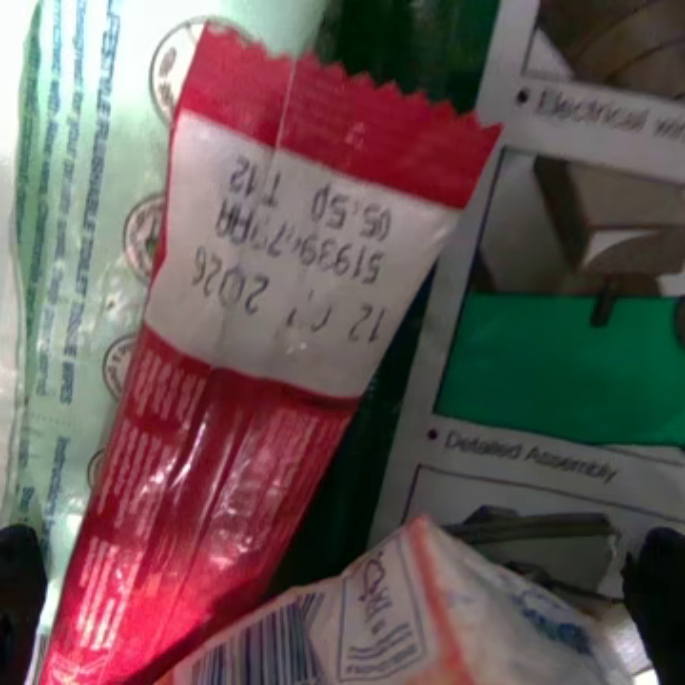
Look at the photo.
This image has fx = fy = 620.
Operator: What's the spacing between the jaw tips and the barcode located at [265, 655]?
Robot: roughly 1.8 cm
